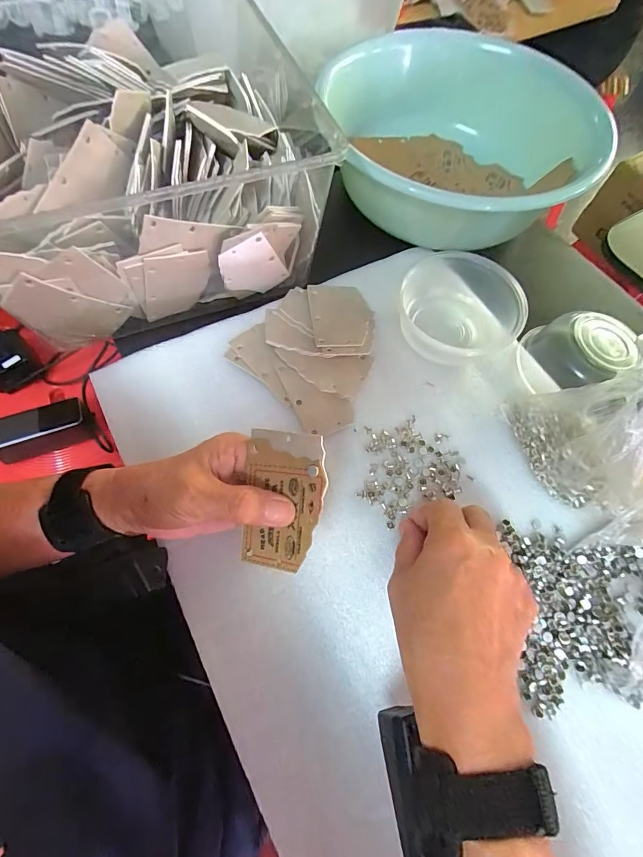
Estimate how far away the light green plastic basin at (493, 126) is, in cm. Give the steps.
Endpoints: (335, 124), (615, 124)
True size ~ 30.9 cm
Apparent size = 615 - 335 = 280 px
Focal length ~ 400 px
Depth = focal length * true size / apparent size = 400 * 30.9 / 280 = 44.1 cm
